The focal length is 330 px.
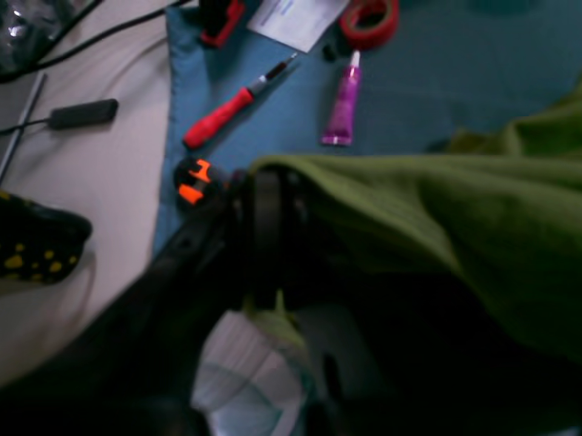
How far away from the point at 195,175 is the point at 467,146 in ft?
0.707

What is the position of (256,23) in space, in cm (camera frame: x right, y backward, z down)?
(-3.8, -35.4, -21.0)

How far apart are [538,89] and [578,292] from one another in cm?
14.2

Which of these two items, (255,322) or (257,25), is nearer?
(255,322)

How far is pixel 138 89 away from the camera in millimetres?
386

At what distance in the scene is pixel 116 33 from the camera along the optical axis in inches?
17.34

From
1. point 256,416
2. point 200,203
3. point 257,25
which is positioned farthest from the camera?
point 257,25

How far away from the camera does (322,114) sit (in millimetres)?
292

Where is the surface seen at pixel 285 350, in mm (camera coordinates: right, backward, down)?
(-4, -237, 96)

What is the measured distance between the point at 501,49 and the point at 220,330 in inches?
11.81

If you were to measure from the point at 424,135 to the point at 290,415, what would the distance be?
0.222 m

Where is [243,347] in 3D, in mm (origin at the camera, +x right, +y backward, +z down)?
(-37, -247, 99)

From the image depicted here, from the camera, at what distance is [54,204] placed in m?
0.370

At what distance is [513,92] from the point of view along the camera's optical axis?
0.798 feet

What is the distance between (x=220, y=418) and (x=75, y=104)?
1.384ft

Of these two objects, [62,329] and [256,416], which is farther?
[62,329]

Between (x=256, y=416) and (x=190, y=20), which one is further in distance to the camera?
(x=190, y=20)

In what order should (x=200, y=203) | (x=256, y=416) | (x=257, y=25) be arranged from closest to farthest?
(x=256, y=416) → (x=200, y=203) → (x=257, y=25)

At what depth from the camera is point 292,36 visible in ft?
1.087

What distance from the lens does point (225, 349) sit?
0.251 meters

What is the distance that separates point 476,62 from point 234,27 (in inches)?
9.66

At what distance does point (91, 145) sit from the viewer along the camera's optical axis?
382 millimetres

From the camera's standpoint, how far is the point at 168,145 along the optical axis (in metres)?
0.339
